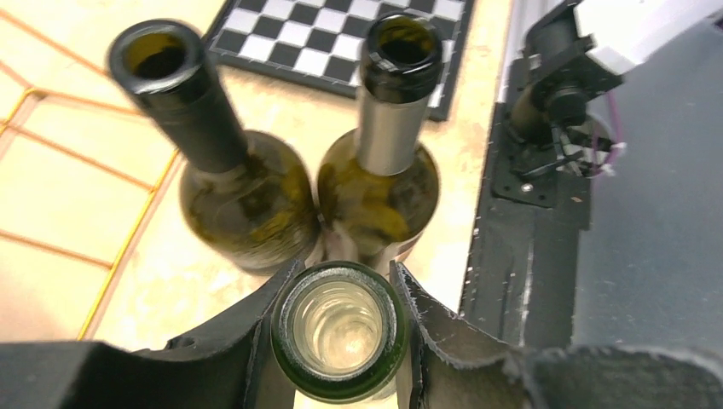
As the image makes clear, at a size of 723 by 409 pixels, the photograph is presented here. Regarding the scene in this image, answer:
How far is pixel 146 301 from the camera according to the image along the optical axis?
35.9 cm

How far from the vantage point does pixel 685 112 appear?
0.462 m

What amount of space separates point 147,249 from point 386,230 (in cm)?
29.8

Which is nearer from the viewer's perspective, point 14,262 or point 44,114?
point 14,262

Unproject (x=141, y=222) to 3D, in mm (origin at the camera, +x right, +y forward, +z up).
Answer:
(-241, 386, -16)

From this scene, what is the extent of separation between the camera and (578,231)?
15.73 inches

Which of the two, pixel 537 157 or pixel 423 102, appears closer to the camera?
pixel 423 102

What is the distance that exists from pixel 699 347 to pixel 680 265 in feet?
0.270

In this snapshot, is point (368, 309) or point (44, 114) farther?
point (44, 114)

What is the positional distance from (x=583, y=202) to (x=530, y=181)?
0.064 m

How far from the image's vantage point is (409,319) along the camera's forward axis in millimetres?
90

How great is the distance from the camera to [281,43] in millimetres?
455

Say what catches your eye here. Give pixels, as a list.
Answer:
- wine bottle (339, 328)

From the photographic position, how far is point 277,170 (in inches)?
7.36

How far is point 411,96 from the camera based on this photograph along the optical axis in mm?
120

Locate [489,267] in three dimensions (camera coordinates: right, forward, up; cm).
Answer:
(12.9, 38.4, -6.3)

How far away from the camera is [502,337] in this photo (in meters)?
0.358

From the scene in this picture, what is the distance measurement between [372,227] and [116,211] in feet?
1.088
